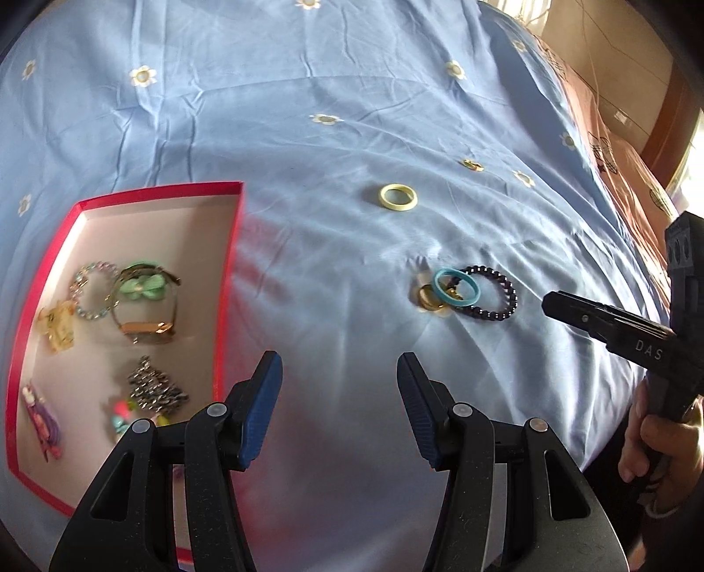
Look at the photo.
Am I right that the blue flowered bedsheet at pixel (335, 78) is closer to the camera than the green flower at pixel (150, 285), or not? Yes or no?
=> No.
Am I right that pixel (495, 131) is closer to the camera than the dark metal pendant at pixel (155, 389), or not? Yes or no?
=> No.
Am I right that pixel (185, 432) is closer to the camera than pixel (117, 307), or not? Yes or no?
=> Yes.
